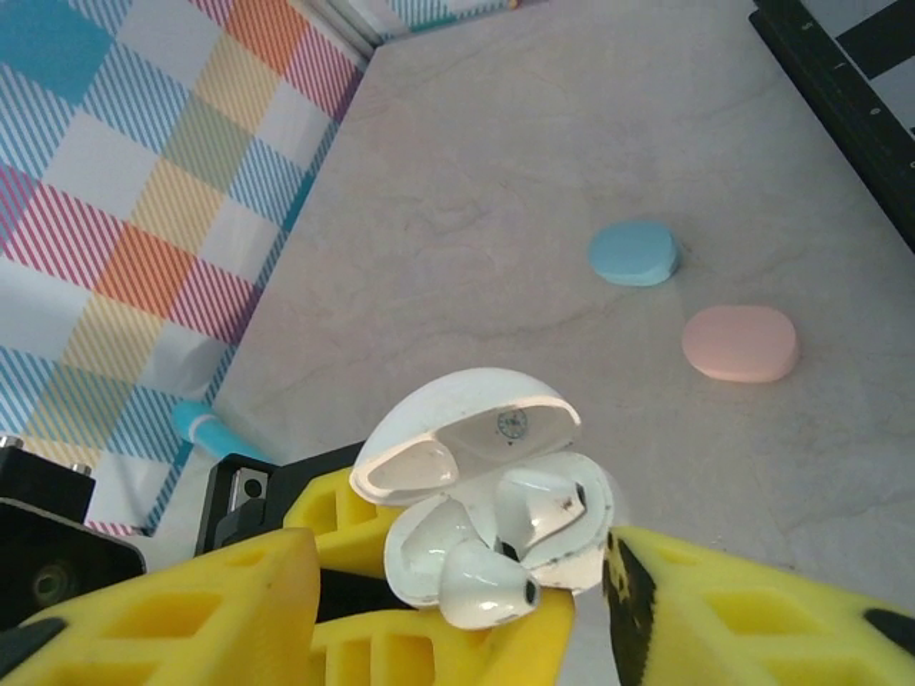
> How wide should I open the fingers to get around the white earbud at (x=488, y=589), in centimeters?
About 1.5 centimeters.
